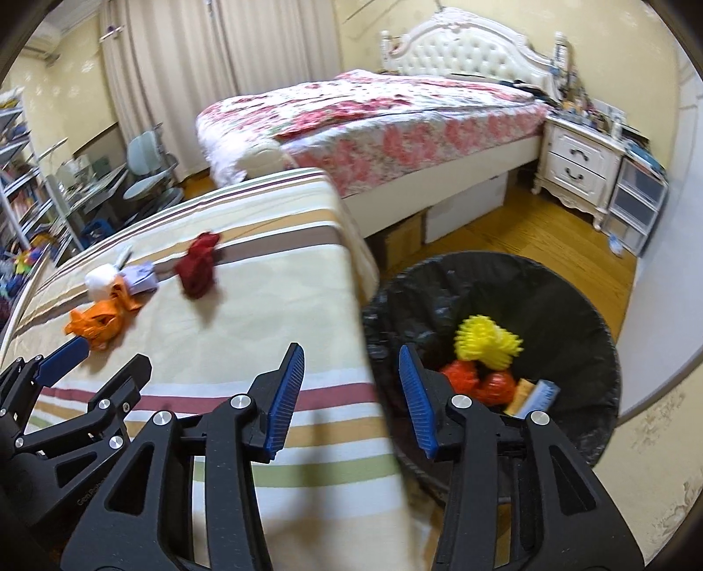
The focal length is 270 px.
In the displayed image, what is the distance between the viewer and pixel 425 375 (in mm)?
93

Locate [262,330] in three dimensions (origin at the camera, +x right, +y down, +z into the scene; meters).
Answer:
(-0.058, 0.031, 0.167)

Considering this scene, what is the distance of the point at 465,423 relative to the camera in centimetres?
6.6

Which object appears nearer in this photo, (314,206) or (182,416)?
(182,416)

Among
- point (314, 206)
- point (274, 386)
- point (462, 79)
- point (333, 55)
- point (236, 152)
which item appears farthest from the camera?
point (333, 55)

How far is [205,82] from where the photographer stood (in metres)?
1.797

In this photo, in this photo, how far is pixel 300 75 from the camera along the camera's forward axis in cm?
228.8

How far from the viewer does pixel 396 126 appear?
2.212ft

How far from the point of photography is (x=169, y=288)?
210 millimetres

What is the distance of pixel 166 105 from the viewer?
5.600 feet

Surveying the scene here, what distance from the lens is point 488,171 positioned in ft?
3.466

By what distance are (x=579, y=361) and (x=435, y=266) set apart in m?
0.209

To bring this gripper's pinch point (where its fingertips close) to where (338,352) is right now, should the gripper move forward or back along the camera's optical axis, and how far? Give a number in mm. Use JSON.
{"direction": "forward", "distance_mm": 24}

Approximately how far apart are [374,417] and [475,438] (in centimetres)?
7.6

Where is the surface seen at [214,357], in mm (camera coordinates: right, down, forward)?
(-89, 48, 155)

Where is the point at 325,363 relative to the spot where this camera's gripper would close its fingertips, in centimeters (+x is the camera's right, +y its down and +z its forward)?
(-1.6, 0.8, 1.9)

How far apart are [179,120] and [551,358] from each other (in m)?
3.041

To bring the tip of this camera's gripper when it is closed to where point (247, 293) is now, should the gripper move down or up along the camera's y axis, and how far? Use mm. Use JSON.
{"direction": "up", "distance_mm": 29}

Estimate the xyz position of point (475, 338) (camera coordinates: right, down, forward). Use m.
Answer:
(0.136, 0.060, 0.273)

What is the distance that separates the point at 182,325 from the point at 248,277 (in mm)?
66

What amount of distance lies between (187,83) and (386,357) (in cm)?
294.9

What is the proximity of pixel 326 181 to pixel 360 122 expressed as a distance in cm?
43.5

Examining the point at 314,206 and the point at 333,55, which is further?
the point at 333,55

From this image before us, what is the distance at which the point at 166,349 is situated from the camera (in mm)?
161

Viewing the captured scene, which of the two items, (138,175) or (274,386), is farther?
(138,175)

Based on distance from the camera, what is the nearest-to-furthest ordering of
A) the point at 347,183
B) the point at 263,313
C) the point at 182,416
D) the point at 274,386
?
1. the point at 274,386
2. the point at 182,416
3. the point at 263,313
4. the point at 347,183

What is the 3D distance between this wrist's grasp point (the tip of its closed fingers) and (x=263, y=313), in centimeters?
8.0
